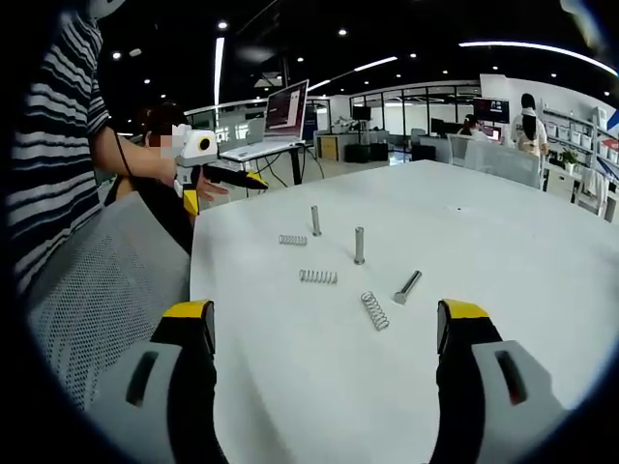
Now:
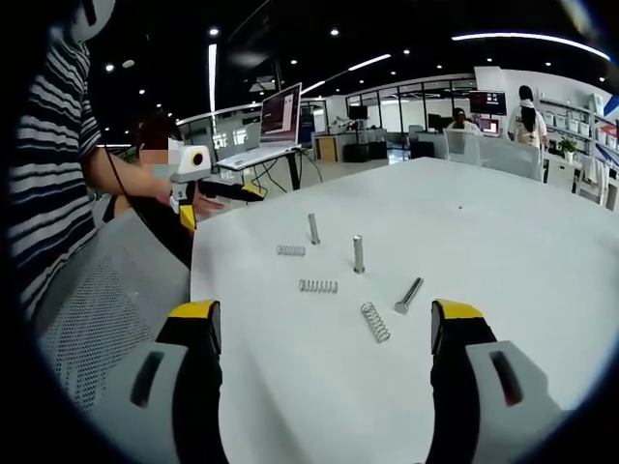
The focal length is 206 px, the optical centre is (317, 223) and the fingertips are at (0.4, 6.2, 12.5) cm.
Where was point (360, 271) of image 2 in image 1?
[360, 262]
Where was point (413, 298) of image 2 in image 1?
[411, 289]
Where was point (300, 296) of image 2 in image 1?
[299, 286]
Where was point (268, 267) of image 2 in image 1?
[269, 256]
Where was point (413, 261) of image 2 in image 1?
[411, 255]
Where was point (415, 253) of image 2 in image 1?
[414, 249]
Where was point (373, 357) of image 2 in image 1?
[371, 347]
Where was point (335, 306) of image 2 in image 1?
[334, 296]
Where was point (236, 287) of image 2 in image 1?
[235, 278]
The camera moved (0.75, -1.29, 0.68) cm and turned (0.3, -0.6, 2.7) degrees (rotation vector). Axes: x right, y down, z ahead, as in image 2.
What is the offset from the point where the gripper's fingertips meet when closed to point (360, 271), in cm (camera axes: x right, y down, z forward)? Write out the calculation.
Same point in image 1: (360, 262)
Lens distortion: small
Corrected for the turn = (360, 262) rotated by (-0.3, 0.6, -2.7) degrees = (364, 261)
Disparity in y = 261 - 271 = -10 px
Pixels from centre = 261 - 223 = 38 px
Depth = (focal length · move down - pixels from centre · move ahead) / disparity = (206 · (-1.29) - 38 · 0.68) / (-10) = (-265.74 - 25.84) / (-10) = -291.58 / (-10) = 29.2 cm
Right of the camera ≈ 6.2 cm
Down from the camera ≈ 7.0 cm
From the fingertips = (right, down, depth) - fingertips = (6.2, 7.0, 29.2) - (0.4, 6.2, 12.5) = (5.8, 0.8, 16.7) cm
Would closing now pinch that exact spot? no
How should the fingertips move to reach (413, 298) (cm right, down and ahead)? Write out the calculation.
Same point in image 1: (411, 289)
Lens distortion: too large to triangulate
Depth ≈ 23.3 cm
Right of the camera ≈ 12.4 cm
Down from the camera ≈ 9.8 cm
From the fingertips = (right, down, depth) - fingertips = (12.4, 9.8, 23.3) - (0.4, 6.2, 12.5) = (12.0, 3.6, 10.8) cm
Would closing now pinch that exact spot? no
